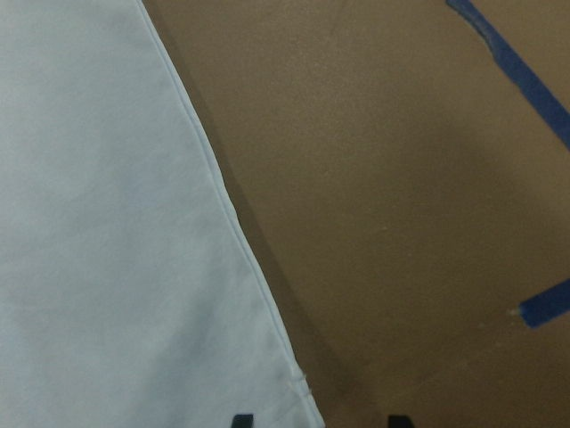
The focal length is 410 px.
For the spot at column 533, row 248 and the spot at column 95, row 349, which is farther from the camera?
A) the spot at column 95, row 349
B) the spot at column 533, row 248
A) the spot at column 95, row 349
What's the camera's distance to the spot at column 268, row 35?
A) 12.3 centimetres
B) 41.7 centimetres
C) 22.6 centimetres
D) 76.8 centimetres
C) 22.6 centimetres
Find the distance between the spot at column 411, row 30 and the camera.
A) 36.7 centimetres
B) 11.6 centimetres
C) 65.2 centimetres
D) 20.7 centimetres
D) 20.7 centimetres
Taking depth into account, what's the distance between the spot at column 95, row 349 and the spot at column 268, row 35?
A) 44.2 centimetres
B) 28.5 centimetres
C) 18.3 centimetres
C) 18.3 centimetres
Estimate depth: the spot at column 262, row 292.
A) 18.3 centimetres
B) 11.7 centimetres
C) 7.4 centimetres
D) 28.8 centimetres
A) 18.3 centimetres
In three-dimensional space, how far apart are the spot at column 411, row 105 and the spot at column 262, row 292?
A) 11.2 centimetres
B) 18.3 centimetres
A) 11.2 centimetres
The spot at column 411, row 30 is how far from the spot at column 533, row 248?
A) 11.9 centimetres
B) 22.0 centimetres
A) 11.9 centimetres
